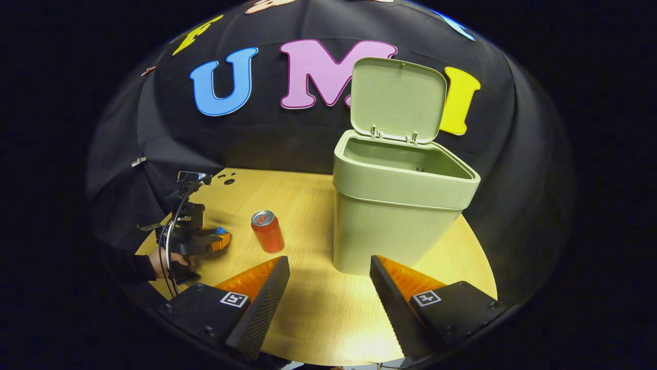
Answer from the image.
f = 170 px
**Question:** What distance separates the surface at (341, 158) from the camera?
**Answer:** 175 mm

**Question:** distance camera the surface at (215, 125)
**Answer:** 520 mm

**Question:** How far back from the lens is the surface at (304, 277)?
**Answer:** 308 mm

